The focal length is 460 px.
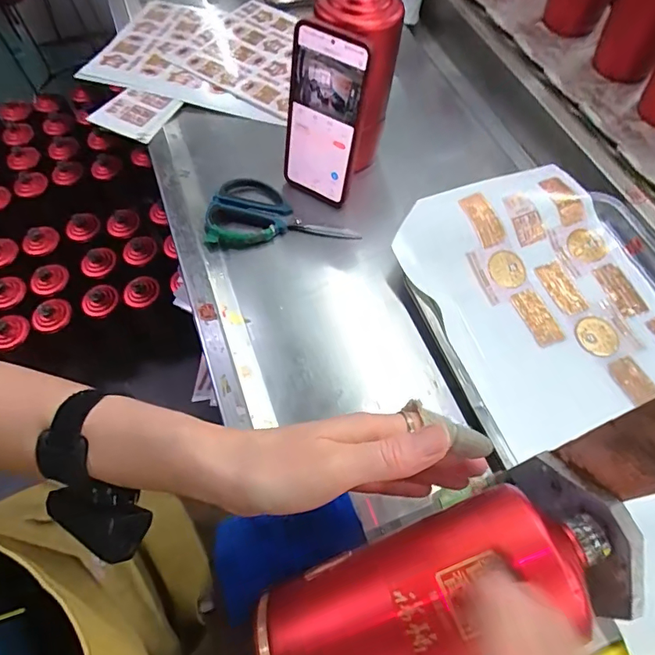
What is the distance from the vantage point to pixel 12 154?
1.137 metres

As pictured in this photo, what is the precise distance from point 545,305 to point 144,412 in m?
0.385

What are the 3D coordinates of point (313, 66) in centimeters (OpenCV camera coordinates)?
(-1.3, -24.3, 42.6)

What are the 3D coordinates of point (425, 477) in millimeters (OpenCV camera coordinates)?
(67, 103, 312)

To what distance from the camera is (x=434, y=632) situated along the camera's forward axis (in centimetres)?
22.3

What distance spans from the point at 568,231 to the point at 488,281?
113mm

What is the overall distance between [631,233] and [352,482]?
43.9cm

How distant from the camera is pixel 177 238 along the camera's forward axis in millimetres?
484

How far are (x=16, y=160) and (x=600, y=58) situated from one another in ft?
4.119

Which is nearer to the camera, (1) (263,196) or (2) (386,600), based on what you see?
(2) (386,600)

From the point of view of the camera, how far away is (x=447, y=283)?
0.453 m

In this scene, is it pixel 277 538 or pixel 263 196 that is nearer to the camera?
pixel 277 538

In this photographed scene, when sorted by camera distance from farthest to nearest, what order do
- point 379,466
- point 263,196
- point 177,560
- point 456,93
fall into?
point 456,93, point 263,196, point 177,560, point 379,466

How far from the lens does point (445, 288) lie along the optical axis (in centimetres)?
45.1

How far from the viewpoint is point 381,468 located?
22.7 centimetres

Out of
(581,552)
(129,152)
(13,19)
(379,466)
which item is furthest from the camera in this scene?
(13,19)

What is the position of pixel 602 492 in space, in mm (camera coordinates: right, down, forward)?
(157, 94, 261)

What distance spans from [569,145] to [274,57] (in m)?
0.416

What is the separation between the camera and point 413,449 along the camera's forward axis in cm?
22.8

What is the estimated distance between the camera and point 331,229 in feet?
1.646

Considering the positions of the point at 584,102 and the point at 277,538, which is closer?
the point at 277,538

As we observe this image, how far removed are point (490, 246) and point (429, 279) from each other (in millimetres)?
84

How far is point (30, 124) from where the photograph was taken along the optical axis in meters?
1.169
